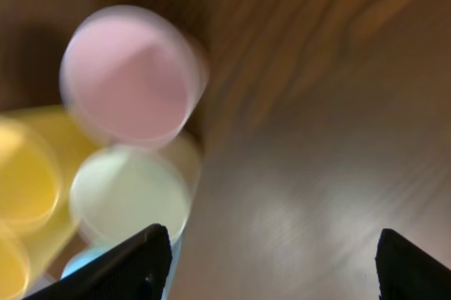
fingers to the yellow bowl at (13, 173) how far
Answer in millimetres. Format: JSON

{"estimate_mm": 205}

